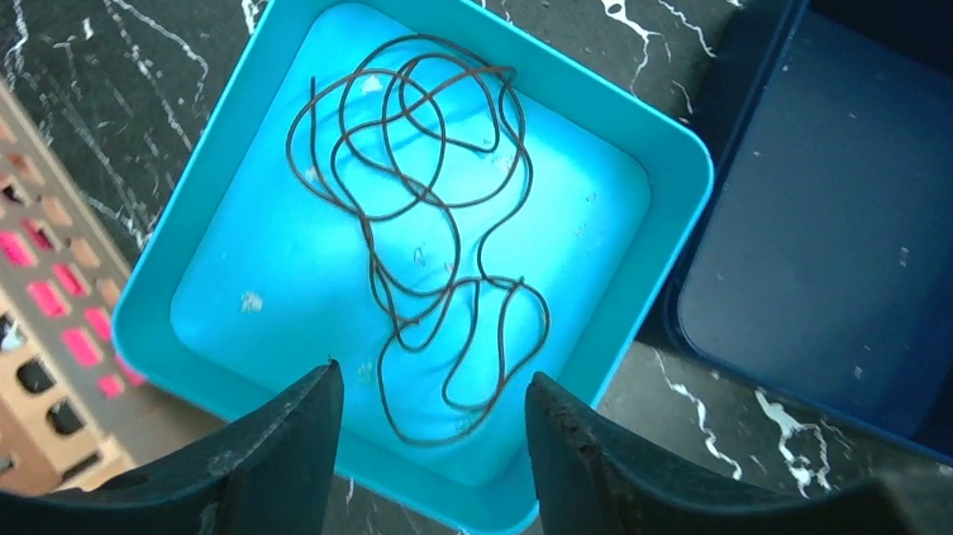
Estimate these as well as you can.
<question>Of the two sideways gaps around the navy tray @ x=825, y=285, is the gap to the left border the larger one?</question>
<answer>Yes</answer>
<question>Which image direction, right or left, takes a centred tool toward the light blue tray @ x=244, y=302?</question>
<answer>Left</answer>
